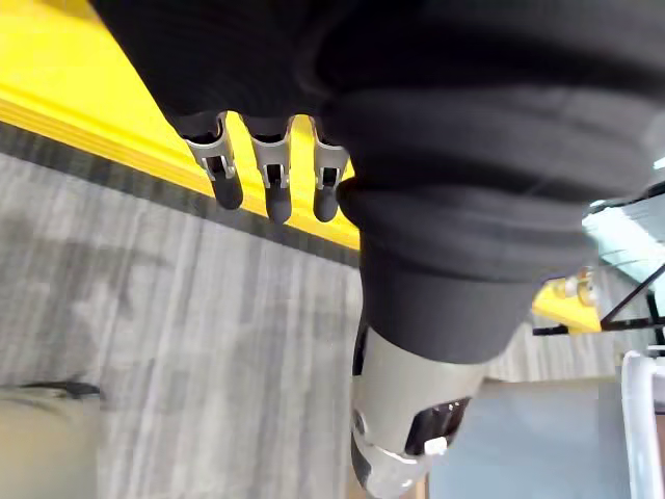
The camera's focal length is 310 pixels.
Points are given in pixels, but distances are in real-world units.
The point at (64,264) and the point at (142,49) are 56.1 cm apart.
The estimated depth of the point at (517,284) from the camera is 7.2 cm.
From where the picture was taken, the point at (175,225) is about 58.3 cm away.
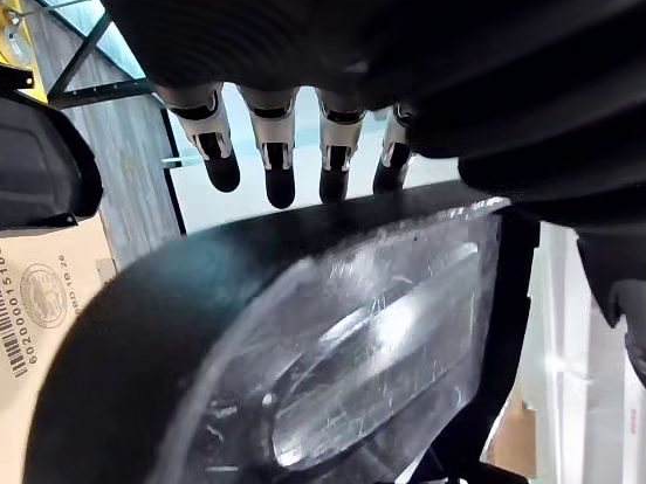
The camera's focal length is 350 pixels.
The point at (300,27) and the point at (412,386) are 21.8 cm apart.
The estimated depth of the point at (536,14) from the camera is 5.3 cm.
From where the picture was taken, the point at (434,262) is about 21.0 cm away.
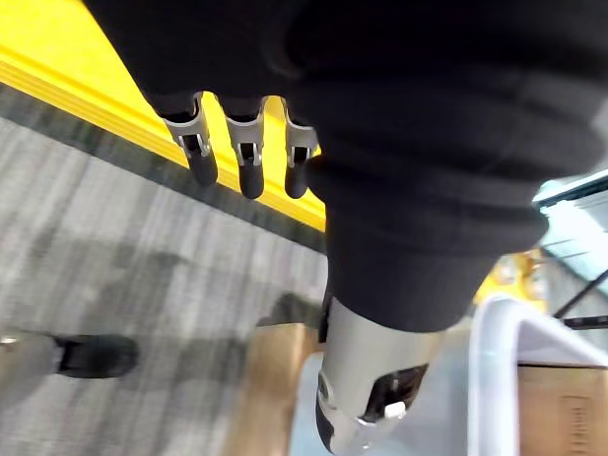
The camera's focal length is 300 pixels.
The point at (339,333) and the point at (309,89) are 7.3 cm apart.
The estimated depth of the point at (33,350) from the camera is 37.0 cm.
From where the picture was taken, the point at (339,333) is about 9.7 cm away.
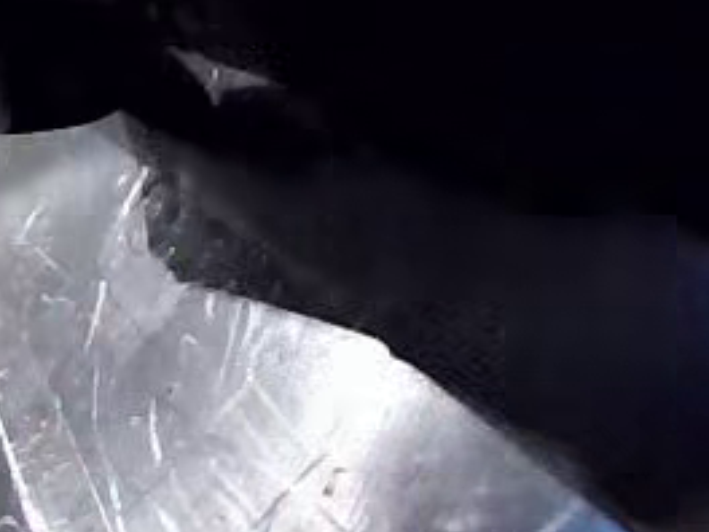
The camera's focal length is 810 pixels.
The point at (221,433) and the point at (202,296) are 1.8 cm apart.
The estimated depth of the point at (202,296) from the camera is 9.9 cm.
From where the picture was taken, the point at (318,272) is about 8.7 cm away.
